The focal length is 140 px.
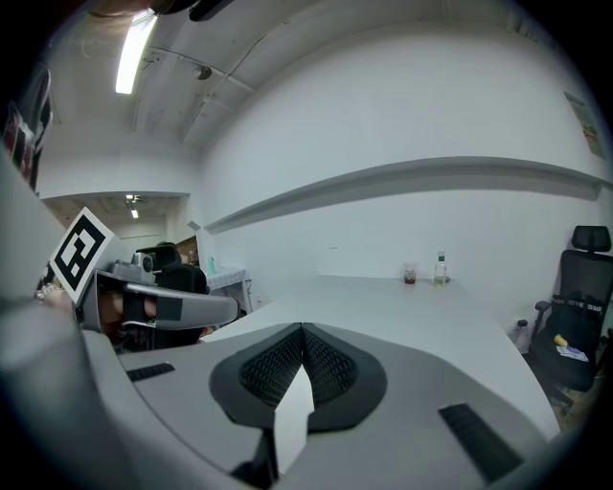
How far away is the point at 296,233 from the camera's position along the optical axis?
132.0cm

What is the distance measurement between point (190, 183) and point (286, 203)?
2.08m

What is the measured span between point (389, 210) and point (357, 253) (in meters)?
0.38

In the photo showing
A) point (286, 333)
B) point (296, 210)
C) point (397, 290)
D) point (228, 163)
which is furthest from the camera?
point (228, 163)

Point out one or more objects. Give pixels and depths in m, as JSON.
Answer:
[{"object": "cup", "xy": [409, 274], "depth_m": 0.756}, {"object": "bottle", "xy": [440, 268], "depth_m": 0.632}]

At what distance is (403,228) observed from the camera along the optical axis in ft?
2.77

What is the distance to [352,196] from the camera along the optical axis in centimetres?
100.6

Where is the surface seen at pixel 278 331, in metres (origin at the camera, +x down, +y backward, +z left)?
(0.058, -0.096, 0.019)

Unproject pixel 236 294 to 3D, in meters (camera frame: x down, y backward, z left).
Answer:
(0.662, -2.043, 1.044)

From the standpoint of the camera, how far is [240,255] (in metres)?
1.87

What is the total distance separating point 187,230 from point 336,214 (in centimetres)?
352.4

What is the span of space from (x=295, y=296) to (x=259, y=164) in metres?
1.30

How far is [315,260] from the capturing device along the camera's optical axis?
1.24 m

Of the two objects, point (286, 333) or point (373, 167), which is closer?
point (286, 333)

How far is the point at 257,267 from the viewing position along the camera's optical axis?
67.00 inches

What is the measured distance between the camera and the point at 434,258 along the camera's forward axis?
749 mm

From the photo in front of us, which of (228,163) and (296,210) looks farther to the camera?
(228,163)

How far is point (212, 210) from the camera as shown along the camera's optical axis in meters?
1.94
